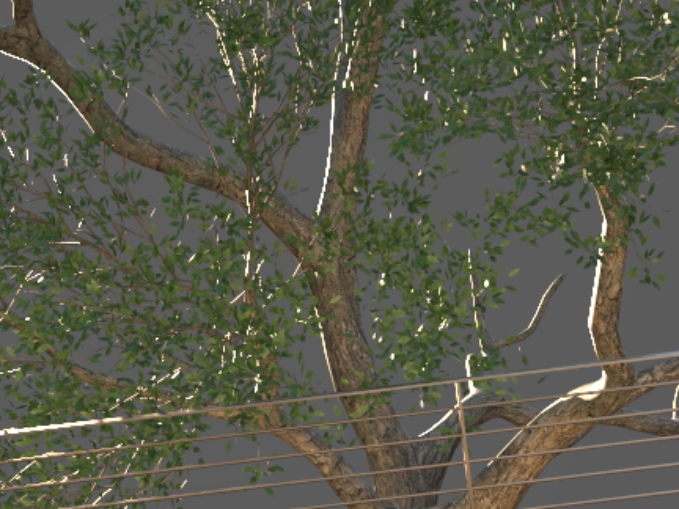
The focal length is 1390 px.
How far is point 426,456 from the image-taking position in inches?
491

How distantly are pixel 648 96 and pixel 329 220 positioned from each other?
6.19 ft

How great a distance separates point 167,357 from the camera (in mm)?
7393

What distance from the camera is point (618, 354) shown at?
9660 mm

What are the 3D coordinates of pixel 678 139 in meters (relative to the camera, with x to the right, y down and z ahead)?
(1.49, -0.51, 6.09)

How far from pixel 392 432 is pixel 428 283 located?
5.36 metres

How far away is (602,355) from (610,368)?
5.9 inches

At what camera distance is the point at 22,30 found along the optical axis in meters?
11.2

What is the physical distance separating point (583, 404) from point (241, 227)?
4026mm

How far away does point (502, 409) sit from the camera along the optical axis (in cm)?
1344

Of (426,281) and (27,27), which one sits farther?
(27,27)

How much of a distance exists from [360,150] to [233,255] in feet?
16.2

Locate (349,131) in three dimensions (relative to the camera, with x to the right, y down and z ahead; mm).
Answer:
(90, -1095, 12287)

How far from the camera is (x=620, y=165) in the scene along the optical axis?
6508mm

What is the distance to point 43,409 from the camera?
740 cm

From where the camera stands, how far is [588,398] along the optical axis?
10369 mm

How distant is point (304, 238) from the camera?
12.3 metres

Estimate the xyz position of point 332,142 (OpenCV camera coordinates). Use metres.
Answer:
(-0.06, -1.01, 12.44)

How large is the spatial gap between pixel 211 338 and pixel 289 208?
533 cm
